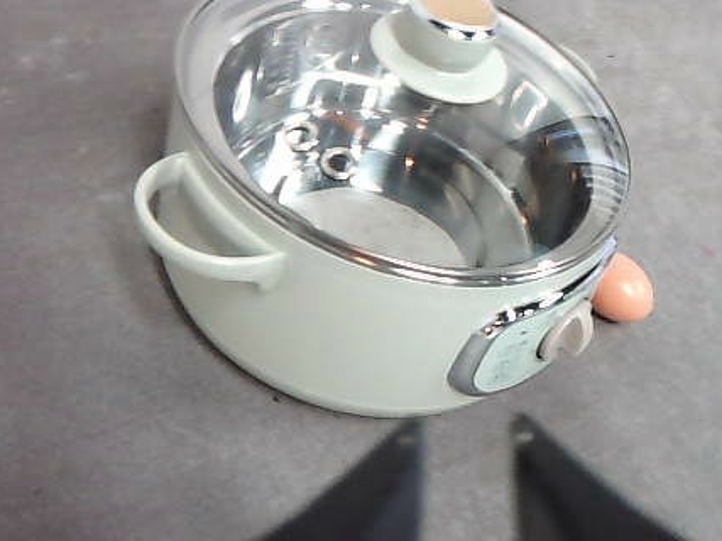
Would the pot located at (389, 181) remain out of reach after the fingertips travel 980 mm straight toward it? Answer yes or no. -> No.
Would the fingertips end up beyond the brown-orange egg located at (626, 291) if the gripper moved forward exactly 700 mm? Answer yes or no. -> Yes.
The pot located at (389, 181) is where the brown-orange egg located at (626, 291) has to end up. Which way does it move, left or right? -> Left.
On screen, is the brown-orange egg located at (626, 291) positioned down or up compared with the pot located at (389, 181)? -> Down.
